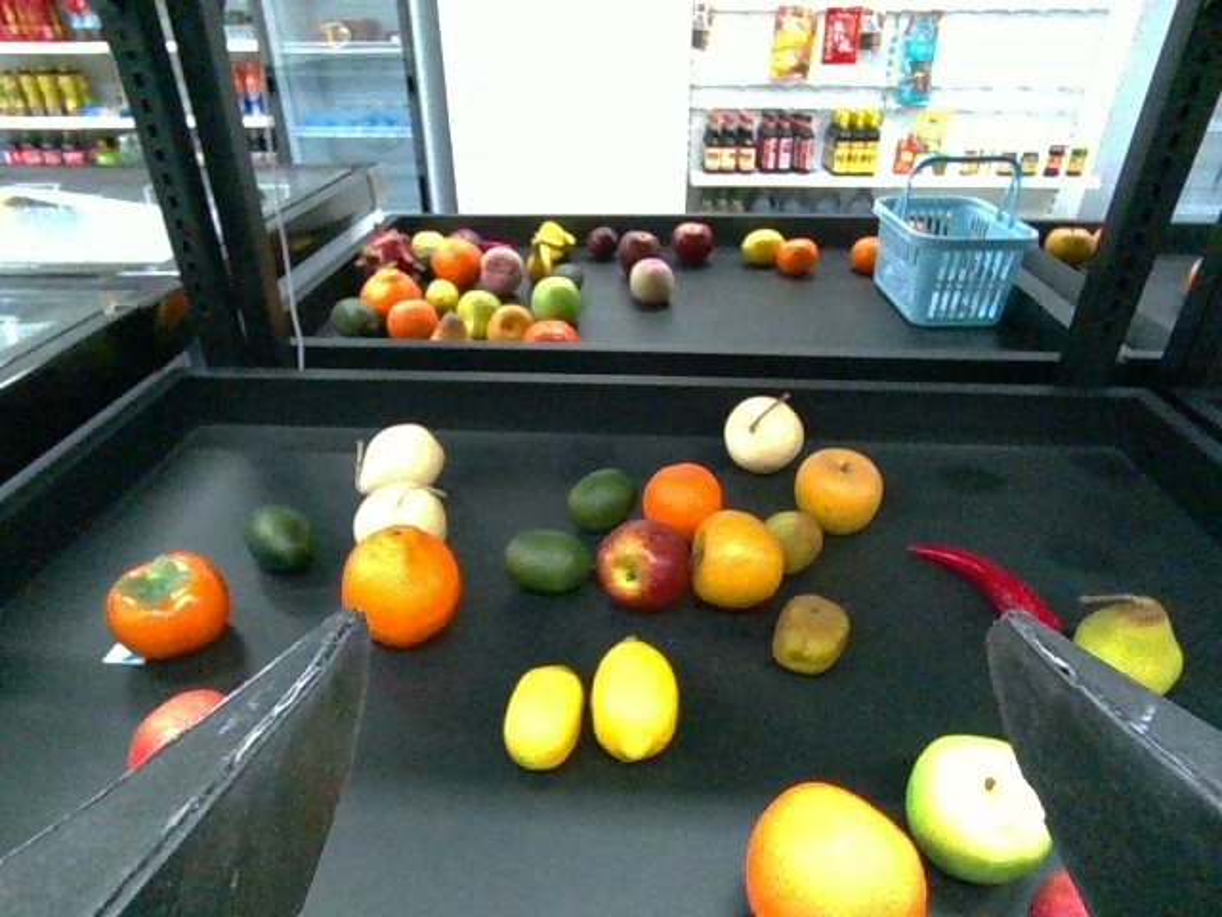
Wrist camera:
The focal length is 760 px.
Prompt: Pick the farther one: the pale blue basket or the black shelf tray located at [1075, 488].
Response: the pale blue basket

Prompt: Give your best guess for how wide the lemon located at [634, 696] is.
Response: about 6.2 centimetres

Prompt: How much does the lemon located at [634, 696] measure along its longest side?
Response: about 8.8 centimetres

